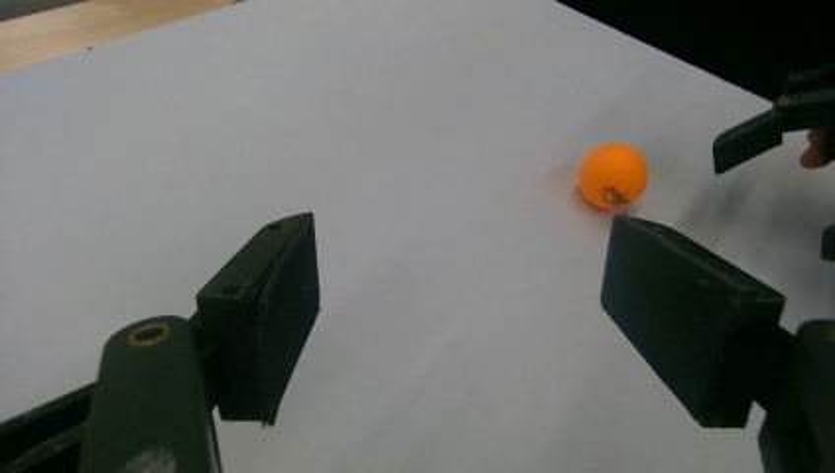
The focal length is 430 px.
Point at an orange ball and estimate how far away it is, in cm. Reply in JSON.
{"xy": [615, 176], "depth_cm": 25.0}
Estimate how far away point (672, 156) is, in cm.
32.3
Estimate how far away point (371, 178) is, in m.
0.262
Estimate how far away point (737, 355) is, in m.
0.069
